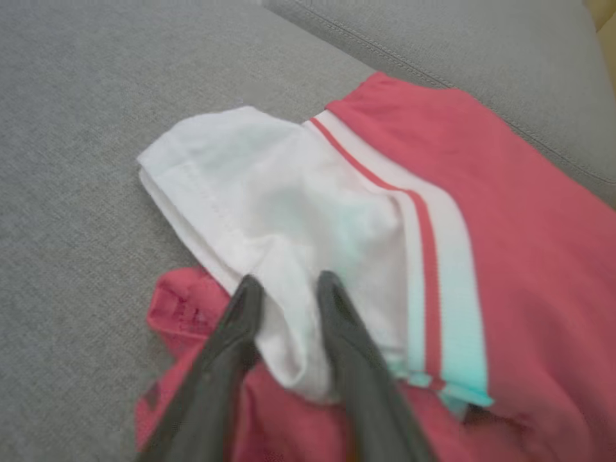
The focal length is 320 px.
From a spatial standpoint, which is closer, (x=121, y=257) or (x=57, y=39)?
(x=121, y=257)

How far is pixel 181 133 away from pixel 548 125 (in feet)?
1.441

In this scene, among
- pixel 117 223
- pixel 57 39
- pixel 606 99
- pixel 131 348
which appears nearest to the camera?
pixel 131 348

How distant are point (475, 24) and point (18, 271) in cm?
57.2

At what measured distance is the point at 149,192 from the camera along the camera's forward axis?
122 millimetres

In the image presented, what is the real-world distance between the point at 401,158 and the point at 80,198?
0.133 m

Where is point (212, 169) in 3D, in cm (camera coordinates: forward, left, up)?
(12.4, 3.8, 2.4)

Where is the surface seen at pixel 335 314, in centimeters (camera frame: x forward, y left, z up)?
(8.1, -0.7, -2.2)

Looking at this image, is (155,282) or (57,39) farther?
(57,39)

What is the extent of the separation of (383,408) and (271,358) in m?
0.032

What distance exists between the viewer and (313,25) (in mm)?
422

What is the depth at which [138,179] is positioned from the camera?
0.428ft

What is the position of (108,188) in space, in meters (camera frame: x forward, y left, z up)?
(0.124, 0.081, 0.017)

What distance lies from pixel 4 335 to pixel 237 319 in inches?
3.04

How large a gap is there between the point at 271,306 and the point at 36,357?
0.074 meters

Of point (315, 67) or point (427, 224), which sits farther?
point (315, 67)

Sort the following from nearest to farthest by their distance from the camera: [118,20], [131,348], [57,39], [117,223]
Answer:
[131,348]
[117,223]
[57,39]
[118,20]

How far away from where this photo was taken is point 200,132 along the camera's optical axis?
129 millimetres

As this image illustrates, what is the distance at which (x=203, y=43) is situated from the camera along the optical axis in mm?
212

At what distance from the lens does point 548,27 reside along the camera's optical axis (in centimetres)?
57.9

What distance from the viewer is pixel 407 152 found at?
14.4cm

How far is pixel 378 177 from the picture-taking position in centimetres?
13.3

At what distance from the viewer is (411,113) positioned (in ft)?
0.536
